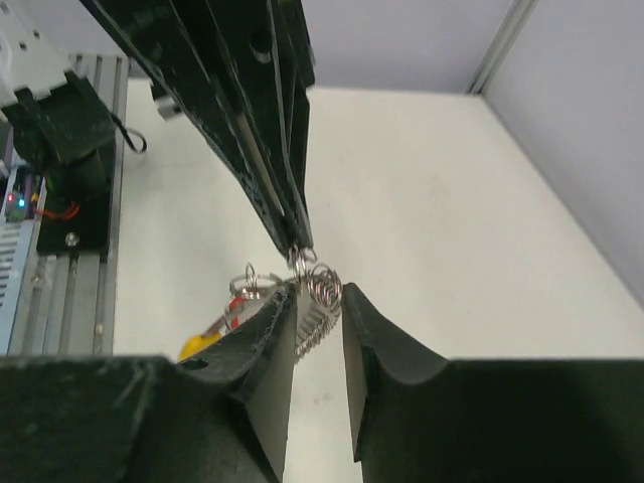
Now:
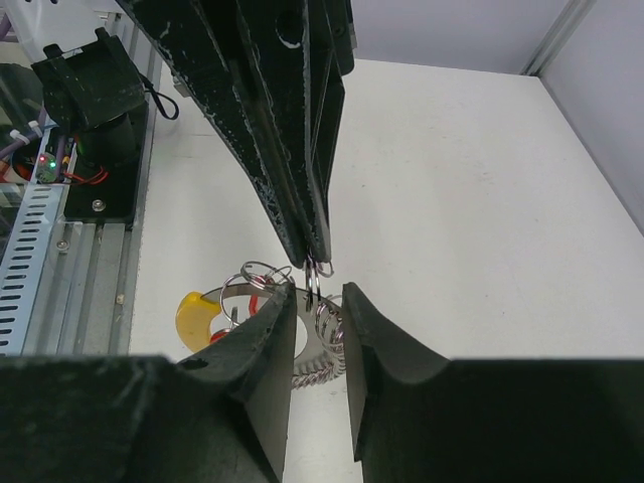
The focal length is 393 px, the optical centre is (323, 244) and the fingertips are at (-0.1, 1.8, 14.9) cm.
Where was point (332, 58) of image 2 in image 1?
[296, 74]
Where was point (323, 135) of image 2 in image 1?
[295, 140]
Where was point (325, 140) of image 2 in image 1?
[297, 145]
